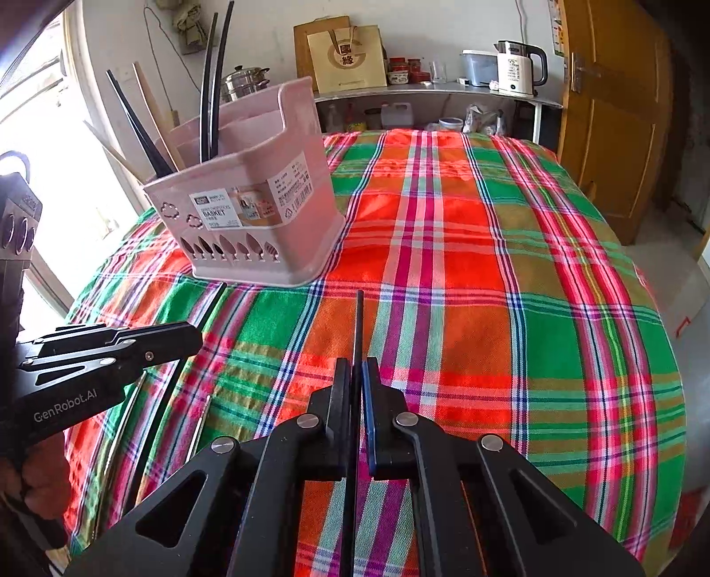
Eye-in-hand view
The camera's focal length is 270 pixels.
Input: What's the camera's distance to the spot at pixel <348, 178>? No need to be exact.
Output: 315 millimeters
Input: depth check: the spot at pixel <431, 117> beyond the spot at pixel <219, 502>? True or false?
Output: True
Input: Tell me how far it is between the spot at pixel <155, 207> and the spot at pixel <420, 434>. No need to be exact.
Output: 252 millimeters
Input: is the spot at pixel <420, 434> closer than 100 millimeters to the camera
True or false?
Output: True
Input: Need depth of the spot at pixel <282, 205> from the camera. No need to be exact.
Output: 161 millimeters
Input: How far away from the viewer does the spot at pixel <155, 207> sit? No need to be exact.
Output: 183 millimeters
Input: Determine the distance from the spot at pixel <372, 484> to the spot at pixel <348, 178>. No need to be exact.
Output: 315 millimeters
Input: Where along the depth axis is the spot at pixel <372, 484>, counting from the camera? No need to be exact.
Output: 110 millimeters
